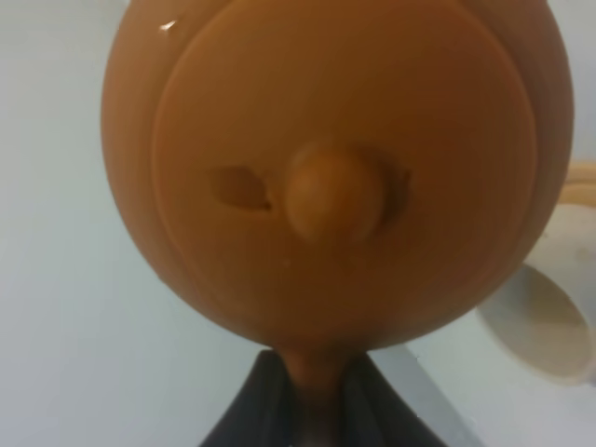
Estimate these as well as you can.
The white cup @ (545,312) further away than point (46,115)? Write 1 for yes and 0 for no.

0

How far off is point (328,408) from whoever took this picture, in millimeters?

~100mm

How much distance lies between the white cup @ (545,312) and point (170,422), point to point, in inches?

~10.3in

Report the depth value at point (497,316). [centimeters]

~20.5cm

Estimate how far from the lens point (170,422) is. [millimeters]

~368mm

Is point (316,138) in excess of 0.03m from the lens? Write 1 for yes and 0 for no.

1

